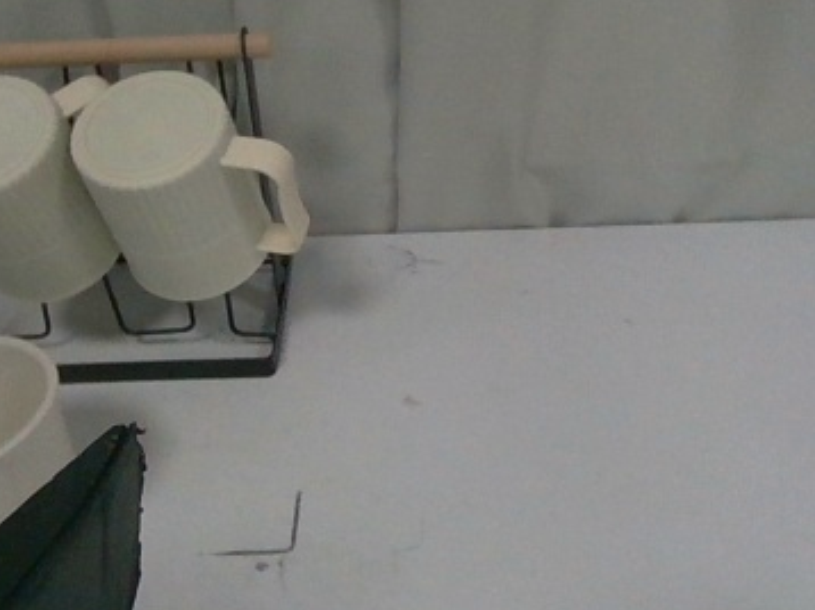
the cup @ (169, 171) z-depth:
40.5cm
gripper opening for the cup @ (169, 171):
8.3cm
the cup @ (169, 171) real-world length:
11.6cm
